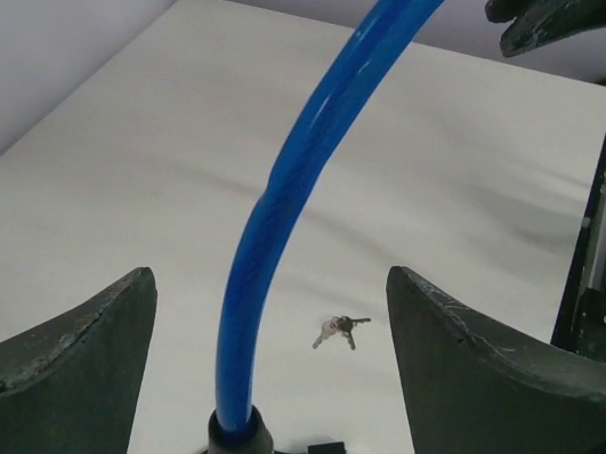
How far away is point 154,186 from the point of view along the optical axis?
60.1cm

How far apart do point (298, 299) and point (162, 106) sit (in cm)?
36.6

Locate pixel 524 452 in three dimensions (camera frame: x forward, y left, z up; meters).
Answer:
(0.073, -0.032, -0.033)

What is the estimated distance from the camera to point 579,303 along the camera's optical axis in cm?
49.0

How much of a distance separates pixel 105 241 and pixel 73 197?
0.09m

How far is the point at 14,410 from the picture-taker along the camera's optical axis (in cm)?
6.9

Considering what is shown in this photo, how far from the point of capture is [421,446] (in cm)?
12.1

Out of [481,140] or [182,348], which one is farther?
[481,140]

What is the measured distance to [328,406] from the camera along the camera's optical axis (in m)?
0.44

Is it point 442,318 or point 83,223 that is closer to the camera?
point 442,318

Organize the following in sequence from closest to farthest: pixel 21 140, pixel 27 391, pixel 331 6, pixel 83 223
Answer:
pixel 27 391 → pixel 83 223 → pixel 21 140 → pixel 331 6

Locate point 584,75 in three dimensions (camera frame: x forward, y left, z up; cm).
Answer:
(72.1, -40.7, 21.9)

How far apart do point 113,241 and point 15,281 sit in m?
0.11

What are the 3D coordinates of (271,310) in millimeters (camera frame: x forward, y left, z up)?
(497, 33, -85)

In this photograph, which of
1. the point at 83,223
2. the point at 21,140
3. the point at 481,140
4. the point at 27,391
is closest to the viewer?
the point at 27,391

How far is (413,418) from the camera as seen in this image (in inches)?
5.07

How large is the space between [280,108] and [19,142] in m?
0.37

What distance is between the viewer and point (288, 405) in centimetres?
44.2

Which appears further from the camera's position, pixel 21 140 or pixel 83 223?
pixel 21 140

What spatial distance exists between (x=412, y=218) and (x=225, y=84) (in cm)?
34.4

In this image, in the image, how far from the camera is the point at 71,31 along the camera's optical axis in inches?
27.41

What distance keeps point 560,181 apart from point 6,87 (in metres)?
0.71

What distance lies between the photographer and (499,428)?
81 mm
